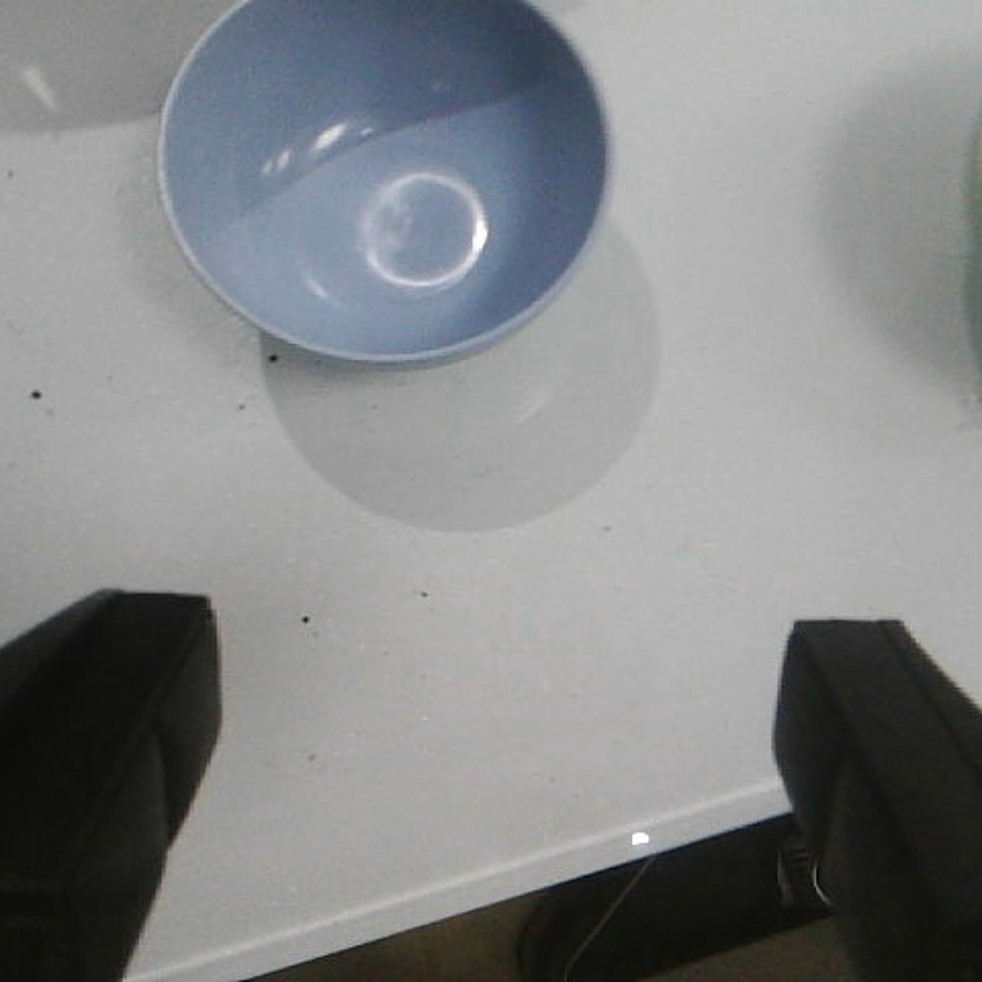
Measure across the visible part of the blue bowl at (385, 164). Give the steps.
Real size ~ 13.0 cm
Edges: (162, 181), (604, 181)
Apparent size = 604 - 162 = 442 px
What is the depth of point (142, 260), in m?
0.348
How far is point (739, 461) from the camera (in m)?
0.332
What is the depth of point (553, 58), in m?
0.316
